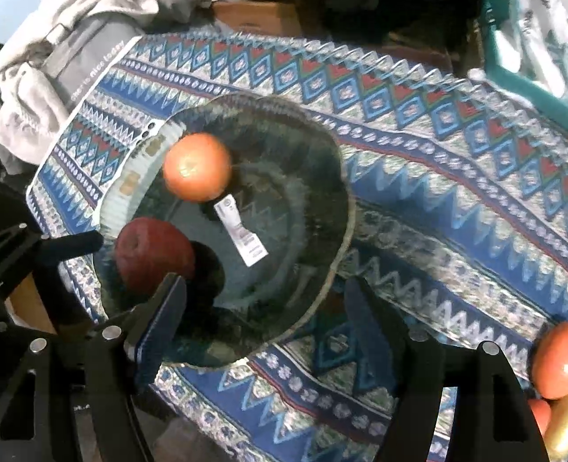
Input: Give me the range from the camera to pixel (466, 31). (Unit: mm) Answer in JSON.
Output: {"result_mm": 359}
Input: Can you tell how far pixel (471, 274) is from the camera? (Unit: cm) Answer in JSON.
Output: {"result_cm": 17.3}
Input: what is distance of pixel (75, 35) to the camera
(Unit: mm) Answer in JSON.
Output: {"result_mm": 301}
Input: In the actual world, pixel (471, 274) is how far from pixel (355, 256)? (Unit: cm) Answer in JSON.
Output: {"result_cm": 9.6}
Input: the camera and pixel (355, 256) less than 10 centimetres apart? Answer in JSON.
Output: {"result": false}
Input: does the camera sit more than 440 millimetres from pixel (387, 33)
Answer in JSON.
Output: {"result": true}
